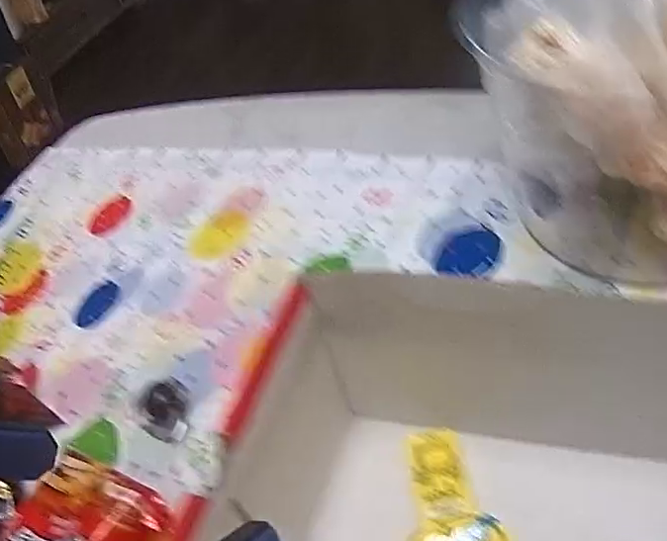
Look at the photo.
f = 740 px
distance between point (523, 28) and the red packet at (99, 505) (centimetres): 33.5
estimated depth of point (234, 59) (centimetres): 258.4
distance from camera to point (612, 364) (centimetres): 30.5
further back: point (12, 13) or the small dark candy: point (12, 13)
